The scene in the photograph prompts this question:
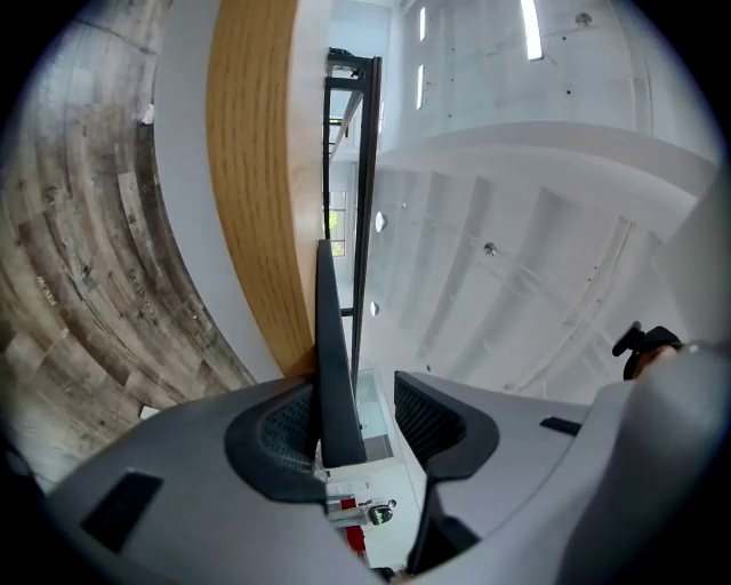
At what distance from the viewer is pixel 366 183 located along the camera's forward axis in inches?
32.09

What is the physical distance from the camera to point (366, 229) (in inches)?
38.20

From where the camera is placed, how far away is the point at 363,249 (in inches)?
41.10
